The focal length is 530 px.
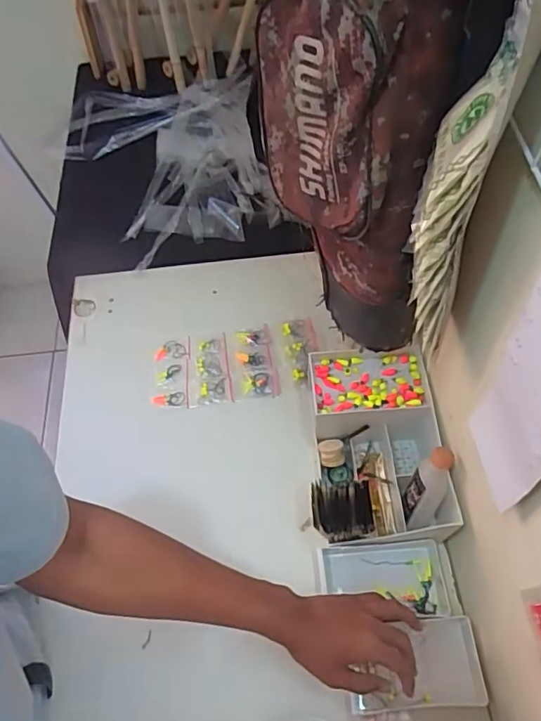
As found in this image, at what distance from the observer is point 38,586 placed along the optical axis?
0.392 m

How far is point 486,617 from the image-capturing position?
0.550 meters

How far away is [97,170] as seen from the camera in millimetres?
1006

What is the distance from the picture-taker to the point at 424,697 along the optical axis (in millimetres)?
569

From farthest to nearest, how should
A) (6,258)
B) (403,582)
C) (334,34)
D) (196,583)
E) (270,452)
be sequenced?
(6,258), (270,452), (403,582), (196,583), (334,34)

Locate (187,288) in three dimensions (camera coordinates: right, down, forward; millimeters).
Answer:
(-135, -118, 873)

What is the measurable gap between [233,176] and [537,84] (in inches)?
26.65

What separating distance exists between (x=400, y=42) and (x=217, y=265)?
1.767 feet

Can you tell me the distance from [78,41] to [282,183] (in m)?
0.827

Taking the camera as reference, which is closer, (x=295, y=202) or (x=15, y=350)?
(x=295, y=202)

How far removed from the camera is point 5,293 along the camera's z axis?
5.351 ft

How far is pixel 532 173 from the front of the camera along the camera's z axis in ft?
1.250

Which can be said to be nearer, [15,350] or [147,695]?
[147,695]

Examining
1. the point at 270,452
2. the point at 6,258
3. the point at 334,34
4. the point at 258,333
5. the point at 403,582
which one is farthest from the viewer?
the point at 6,258

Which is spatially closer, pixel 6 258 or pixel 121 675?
pixel 121 675

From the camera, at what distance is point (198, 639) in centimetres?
62.7

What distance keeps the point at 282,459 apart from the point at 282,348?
0.169 m

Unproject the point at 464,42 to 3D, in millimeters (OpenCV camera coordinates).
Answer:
(171, -280, 471)

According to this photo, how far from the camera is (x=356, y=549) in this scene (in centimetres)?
65.5

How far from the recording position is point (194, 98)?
102.4 centimetres

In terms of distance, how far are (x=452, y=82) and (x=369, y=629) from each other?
484 mm

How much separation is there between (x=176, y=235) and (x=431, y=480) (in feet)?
1.915

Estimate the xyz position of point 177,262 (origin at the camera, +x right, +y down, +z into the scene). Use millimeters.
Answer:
(-156, -164, 894)
